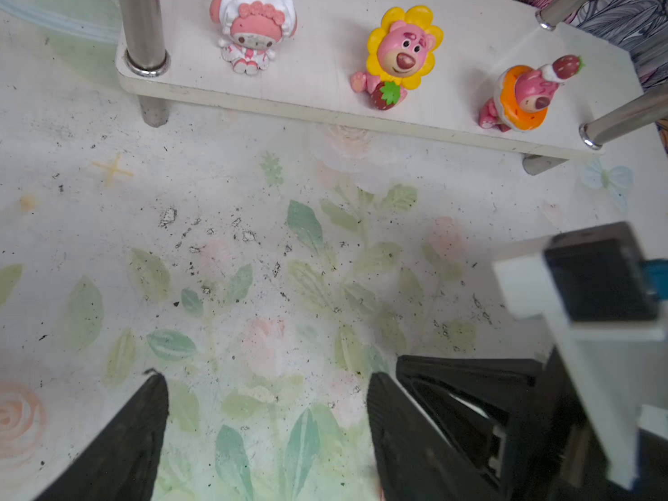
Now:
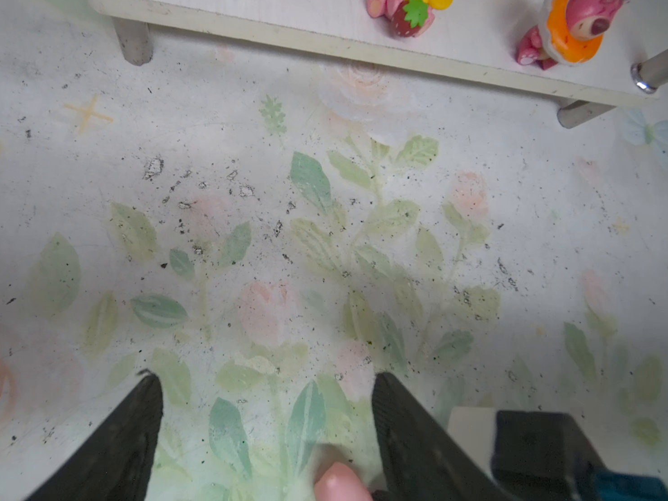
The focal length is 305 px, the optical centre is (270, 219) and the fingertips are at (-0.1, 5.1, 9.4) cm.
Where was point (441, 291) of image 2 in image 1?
[422, 325]
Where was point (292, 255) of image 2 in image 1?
[289, 293]
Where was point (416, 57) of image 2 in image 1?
[393, 124]
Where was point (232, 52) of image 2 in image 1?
[236, 114]
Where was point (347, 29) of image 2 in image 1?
[334, 102]
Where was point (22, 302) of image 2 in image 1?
[53, 338]
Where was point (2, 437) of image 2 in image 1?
[32, 462]
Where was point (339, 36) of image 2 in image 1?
[328, 109]
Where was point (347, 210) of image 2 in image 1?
[337, 252]
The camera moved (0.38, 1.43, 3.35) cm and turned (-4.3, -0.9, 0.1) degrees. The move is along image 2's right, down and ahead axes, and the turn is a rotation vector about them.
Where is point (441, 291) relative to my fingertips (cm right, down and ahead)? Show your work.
In image 1: (422, 325)
Lens distortion: small
Without the rotation = (422, 325) rotated by (4.3, 0.9, -0.1) degrees = (425, 300)
Disparity in x = 425 - 441 = -16 px
Pixels from centre = 425 - 270 = 155 px
Depth = (focal length · move right - pixels from centre · move ahead) / disparity = (305 · 0.38 - 155 · 3.35) / (-16) = (115.9 - 519.25) / (-16) = -403.35 / (-16) = 25.2 cm
Right of the camera ≈ 14.2 cm
Down from the camera ≈ 5.6 cm
Offset = (right, down, depth) - fingertips = (14.2, 5.6, 25.2) - (-0.1, 5.1, 9.4) = (14.3, 0.5, 15.8) cm
Between the fingers? no
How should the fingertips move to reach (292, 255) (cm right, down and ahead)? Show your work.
In image 1: (289, 293)
Lens distortion: small, but non-square pixels can throw off triangulation
Depth by eye ≈ 23.5 cm
Right of the camera ≈ 1.7 cm
Down from the camera ≈ 2.6 cm
Offset = (right, down, depth) - fingertips = (1.7, 2.6, 23.5) - (-0.1, 5.1, 9.4) = (1.8, -2.5, 14.1) cm
Between the fingers? no
